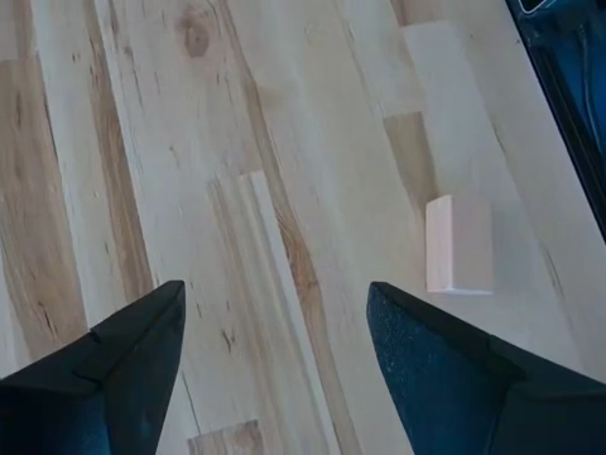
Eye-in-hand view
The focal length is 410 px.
### What forward distance along the gripper's pointing direction separates the fingertips from the pale wooden block? Round it.
Close to 14 cm.

### what's the side-to-side gap from the fingers to the pale wooden block
Round it.
12 cm right, roughly.

